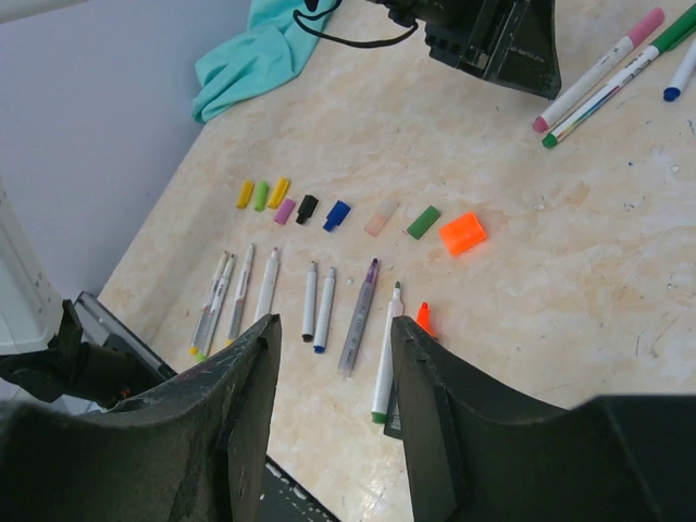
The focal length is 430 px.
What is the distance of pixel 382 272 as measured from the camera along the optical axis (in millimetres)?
375

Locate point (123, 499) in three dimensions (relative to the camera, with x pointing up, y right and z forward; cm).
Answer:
(-2.7, -2.6, 4.9)

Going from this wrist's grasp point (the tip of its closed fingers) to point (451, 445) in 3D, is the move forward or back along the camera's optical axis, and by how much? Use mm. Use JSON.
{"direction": "back", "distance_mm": 84}

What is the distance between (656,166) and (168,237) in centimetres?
61.7

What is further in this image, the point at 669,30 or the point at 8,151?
the point at 8,151

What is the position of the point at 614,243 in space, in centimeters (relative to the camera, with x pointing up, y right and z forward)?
(1.4, 17.3, 27.3)

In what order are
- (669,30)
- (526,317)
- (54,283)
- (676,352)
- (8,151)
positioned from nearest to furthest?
(676,352) < (526,317) < (669,30) < (8,151) < (54,283)

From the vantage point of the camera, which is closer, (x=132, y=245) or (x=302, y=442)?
(x=302, y=442)

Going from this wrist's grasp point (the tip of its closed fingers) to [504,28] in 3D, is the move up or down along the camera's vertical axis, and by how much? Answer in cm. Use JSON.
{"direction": "up", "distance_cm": 17.6}

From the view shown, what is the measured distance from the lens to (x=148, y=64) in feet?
2.509

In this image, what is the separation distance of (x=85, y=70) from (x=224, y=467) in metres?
0.832

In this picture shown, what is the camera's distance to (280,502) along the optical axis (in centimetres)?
32.7

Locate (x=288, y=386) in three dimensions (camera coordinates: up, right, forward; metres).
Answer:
(-0.108, -0.052, 0.378)

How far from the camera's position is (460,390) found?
7.9 cm

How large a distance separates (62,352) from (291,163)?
33.4 cm

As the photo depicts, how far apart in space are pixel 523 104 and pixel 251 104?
1.564 feet

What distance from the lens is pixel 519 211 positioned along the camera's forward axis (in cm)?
32.4

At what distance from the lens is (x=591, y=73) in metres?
0.338

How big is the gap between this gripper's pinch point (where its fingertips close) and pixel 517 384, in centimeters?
17.2

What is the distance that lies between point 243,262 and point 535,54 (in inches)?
14.26

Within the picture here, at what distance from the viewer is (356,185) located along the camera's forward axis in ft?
1.480

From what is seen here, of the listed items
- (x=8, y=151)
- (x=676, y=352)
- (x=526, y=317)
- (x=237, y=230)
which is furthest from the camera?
(x=8, y=151)

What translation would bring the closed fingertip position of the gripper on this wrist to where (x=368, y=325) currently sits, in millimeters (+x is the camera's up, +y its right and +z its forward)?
(-31, 21, 209)

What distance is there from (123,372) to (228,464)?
498 millimetres

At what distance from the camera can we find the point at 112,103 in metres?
0.737

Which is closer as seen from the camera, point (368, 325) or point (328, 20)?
point (368, 325)

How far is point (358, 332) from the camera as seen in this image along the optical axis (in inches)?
13.84
